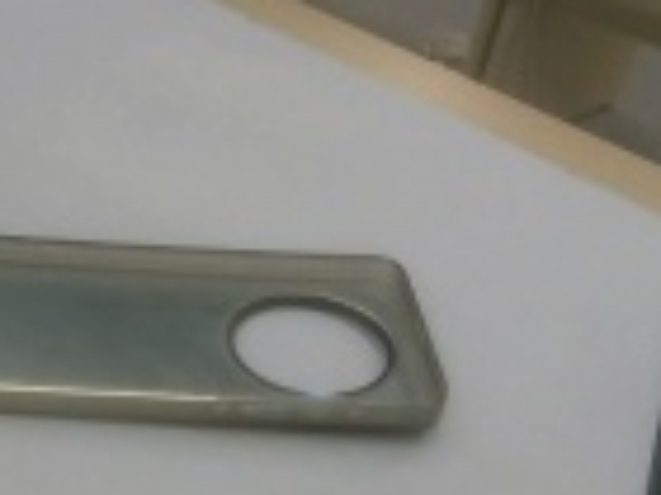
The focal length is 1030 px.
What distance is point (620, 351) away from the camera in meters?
0.364

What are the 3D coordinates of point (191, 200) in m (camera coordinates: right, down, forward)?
(-0.055, -0.018, 0.400)

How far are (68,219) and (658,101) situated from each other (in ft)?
7.106

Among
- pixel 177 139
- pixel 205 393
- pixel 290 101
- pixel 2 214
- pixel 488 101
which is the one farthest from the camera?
pixel 488 101

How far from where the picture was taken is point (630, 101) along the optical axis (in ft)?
7.822

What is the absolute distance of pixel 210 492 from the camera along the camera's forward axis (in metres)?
0.266

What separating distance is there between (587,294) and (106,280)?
175 millimetres

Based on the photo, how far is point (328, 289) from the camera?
1.182ft

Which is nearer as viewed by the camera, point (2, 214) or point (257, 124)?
point (2, 214)

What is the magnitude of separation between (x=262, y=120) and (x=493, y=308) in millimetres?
156

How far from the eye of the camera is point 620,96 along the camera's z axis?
2.378 metres

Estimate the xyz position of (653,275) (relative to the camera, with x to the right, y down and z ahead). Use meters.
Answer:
(0.121, 0.012, 0.415)

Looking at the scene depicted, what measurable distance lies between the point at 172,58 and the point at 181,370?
9.69 inches

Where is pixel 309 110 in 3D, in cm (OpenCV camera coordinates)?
(-1.2, -6.3, 49.0)

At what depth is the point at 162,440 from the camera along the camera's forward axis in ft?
0.918

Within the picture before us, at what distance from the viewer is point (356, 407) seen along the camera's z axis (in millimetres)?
302

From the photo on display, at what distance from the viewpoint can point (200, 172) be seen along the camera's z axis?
1.373 ft

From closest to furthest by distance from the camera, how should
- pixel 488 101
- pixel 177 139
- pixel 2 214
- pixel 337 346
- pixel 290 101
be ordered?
pixel 337 346 → pixel 2 214 → pixel 177 139 → pixel 290 101 → pixel 488 101

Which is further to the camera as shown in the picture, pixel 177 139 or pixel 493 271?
pixel 177 139

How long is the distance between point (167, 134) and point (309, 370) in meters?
0.164

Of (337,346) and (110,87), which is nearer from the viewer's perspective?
(337,346)

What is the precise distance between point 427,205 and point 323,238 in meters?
0.057

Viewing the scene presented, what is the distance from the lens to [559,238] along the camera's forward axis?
0.426 meters
